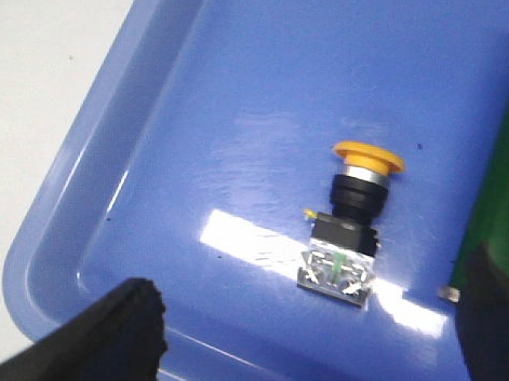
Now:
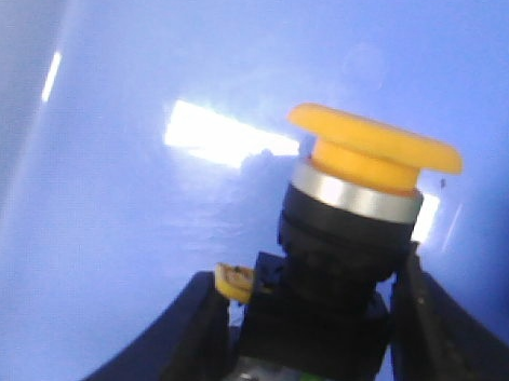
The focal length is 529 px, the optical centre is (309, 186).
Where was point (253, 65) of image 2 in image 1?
[297, 71]
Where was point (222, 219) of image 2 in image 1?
[272, 166]
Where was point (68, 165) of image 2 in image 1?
[176, 129]
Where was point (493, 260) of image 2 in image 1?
[458, 196]
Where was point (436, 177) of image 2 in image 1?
[417, 141]
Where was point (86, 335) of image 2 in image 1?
[178, 240]
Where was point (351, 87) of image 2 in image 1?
[360, 85]
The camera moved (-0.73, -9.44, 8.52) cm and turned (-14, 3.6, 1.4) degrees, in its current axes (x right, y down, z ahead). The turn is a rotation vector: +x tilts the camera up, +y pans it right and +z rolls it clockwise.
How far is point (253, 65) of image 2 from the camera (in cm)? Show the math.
In image 1: (297, 71)
Lens distortion: small
With the camera's turn undone = (297, 71) rotated by (14, -3.6, -1.4) degrees = (256, -75)
Shift in y = -75 - 65 = -140 px
Pixels from centre = -75 - 186 = -261 px
Depth = (focal length * move down - pixels from centre * move ahead) / shift = (529 * (-9.44) - (-261) * 8.52) / (-140) = (-4993.76 - (-2223.72)) / (-140) = -2770.04 / (-140) = 19.8 cm
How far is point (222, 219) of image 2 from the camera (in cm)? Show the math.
In image 1: (272, 166)
Lens distortion: small
With the camera's turn undone = (272, 166) rotated by (14, -3.6, -1.4) degrees = (234, 33)
Shift in y = 33 - 219 = -186 px
Pixels from centre = 33 - 186 = -153 px
Depth = (focal length * move down - pixels from centre * move ahead) / shift = (529 * (-9.44) - (-153) * 8.52) / (-186) = (-4993.76 - (-1303.56)) / (-186) = -3690.2 / (-186) = 19.8 cm
